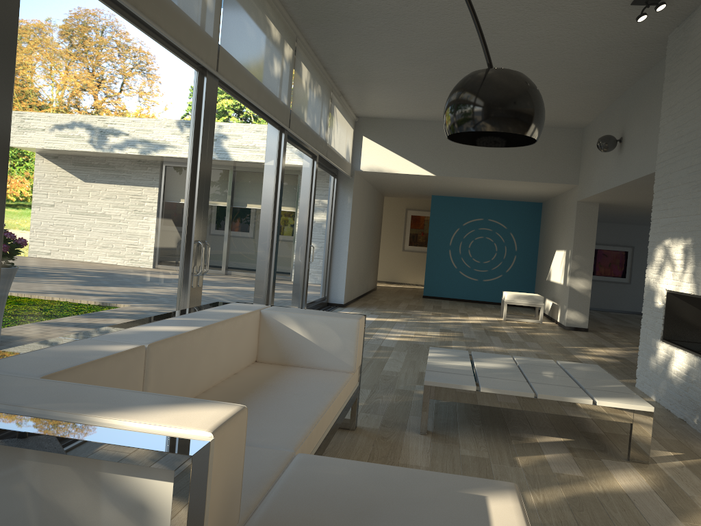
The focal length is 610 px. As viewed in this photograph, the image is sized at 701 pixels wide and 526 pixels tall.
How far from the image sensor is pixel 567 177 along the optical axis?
918 centimetres

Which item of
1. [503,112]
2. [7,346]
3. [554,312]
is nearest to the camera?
[503,112]

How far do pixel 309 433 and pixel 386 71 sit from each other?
5631 mm

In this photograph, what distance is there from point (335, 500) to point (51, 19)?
217cm

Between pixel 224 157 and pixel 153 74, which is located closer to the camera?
pixel 153 74

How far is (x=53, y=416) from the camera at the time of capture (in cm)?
123

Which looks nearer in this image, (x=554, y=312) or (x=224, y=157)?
(x=224, y=157)

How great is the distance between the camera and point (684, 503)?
8.98 feet

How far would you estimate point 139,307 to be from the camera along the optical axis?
3.40 meters

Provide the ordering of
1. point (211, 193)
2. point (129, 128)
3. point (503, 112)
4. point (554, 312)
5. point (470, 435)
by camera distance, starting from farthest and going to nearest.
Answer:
point (554, 312) > point (211, 193) > point (470, 435) > point (129, 128) > point (503, 112)

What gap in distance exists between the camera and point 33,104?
2.41 meters

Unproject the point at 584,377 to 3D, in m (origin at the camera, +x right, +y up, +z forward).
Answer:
(1.50, -0.79, 3.90)

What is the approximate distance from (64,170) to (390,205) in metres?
14.5

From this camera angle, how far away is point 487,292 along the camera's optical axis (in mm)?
12741

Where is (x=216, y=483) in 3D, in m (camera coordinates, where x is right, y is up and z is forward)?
(-0.27, -0.46, 1.23)

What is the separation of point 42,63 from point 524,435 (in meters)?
3.12

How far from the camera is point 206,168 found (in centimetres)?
405

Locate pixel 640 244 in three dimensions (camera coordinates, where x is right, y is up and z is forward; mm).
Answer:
(6346, 241, 13287)

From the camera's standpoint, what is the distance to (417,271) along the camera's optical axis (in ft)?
55.1

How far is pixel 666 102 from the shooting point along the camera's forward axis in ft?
16.8

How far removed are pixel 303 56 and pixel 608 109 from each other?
409 cm

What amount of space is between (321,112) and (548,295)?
5.90m

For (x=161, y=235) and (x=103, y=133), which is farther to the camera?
(x=161, y=235)
